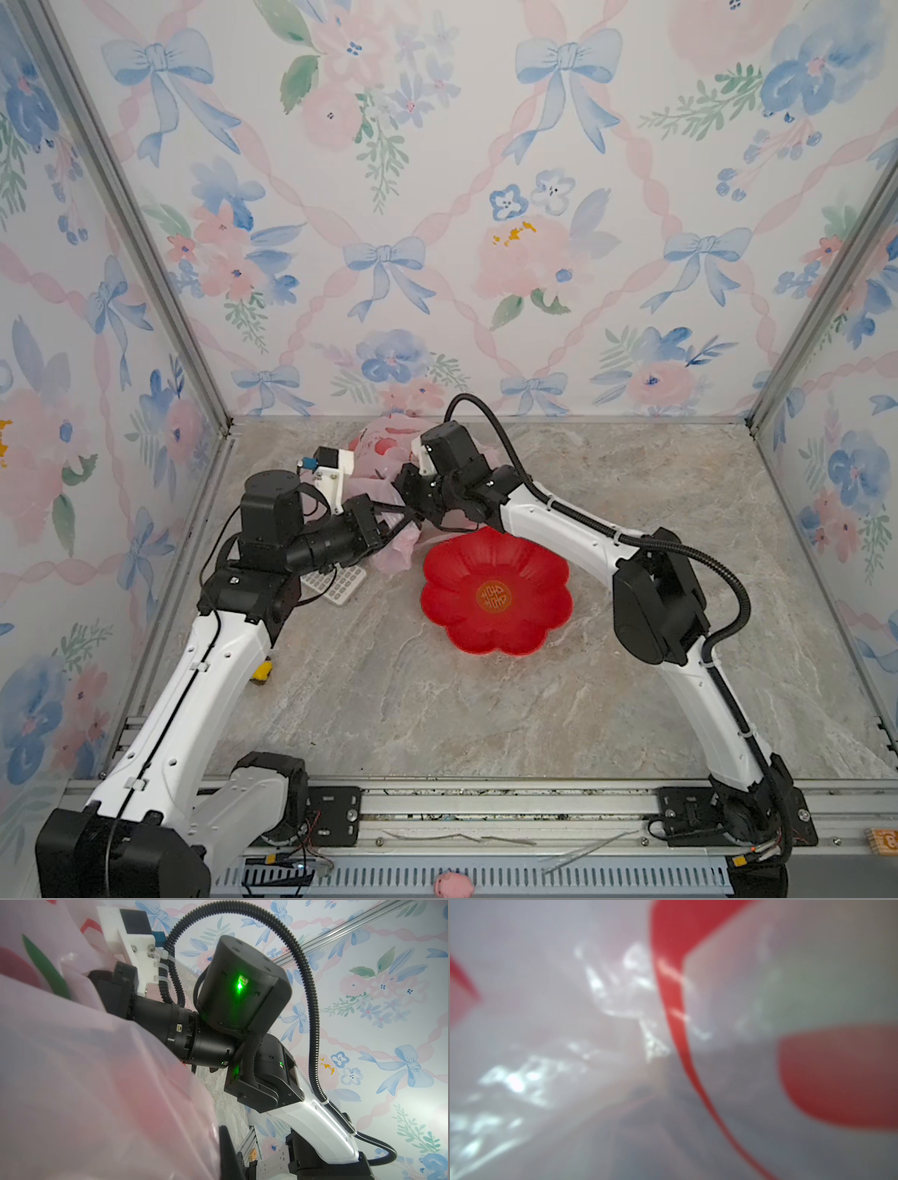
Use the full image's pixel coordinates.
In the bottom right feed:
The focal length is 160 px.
The point at (x=702, y=1160) — depth in cm?

8 centimeters

As seen in the photo, which lies farther from the camera: the point at (x=648, y=1157) or the point at (x=655, y=1121)?

The point at (x=655, y=1121)

Let me know whether the point at (x=676, y=1127) is farther from the camera than 20 centimeters.

No

I want to know how far the point at (x=648, y=1157) is from the point at (x=676, y=1127). Measure in cm.

3 centimeters

What's the camera's distance to the point at (x=668, y=1129) in cm?

9 centimeters

Measure the point at (x=655, y=1121) to the point at (x=702, y=1160), straight line. Measure in cm.

3 centimeters

